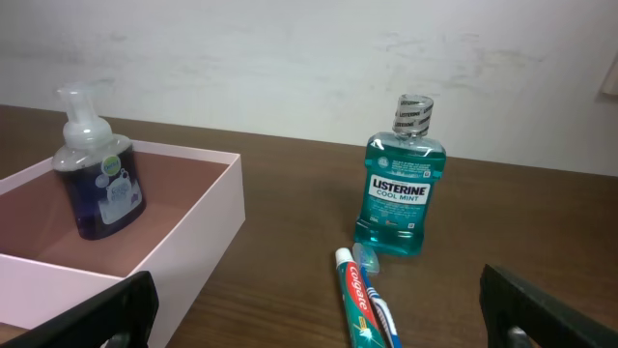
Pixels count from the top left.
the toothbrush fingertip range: 21.3 cm
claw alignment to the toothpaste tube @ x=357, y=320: Right by 4.3 cm and down by 15.0 cm
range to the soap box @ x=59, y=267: 20.4 cm
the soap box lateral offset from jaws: Left by 16.3 cm
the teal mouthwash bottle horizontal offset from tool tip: Right by 9.4 cm
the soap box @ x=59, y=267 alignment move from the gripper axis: Left by 16.3 cm and down by 7.0 cm
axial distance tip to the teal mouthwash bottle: 20.6 cm
